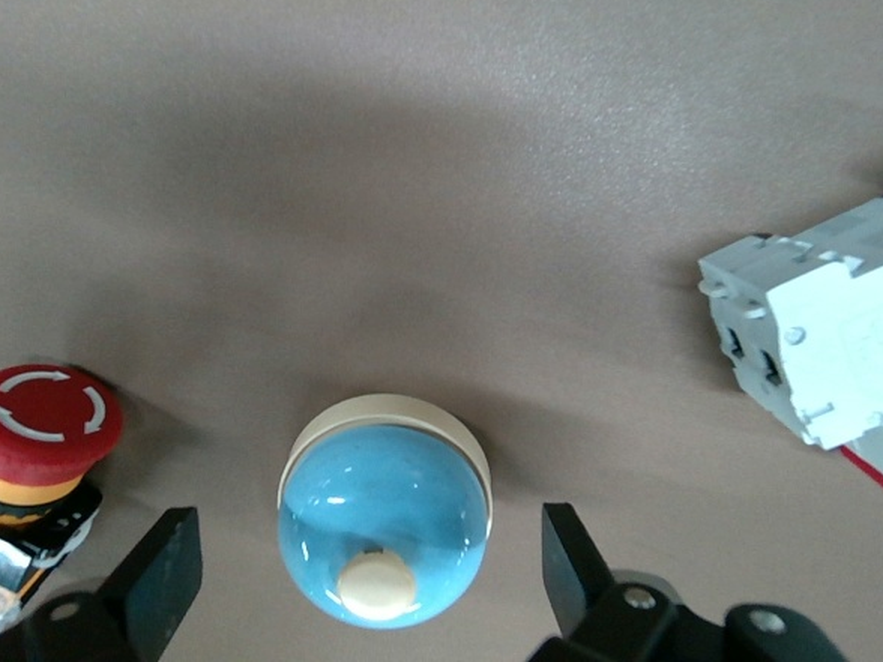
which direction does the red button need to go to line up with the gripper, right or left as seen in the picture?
right

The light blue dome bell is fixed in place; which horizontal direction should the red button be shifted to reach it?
right

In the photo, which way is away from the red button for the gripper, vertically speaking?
down

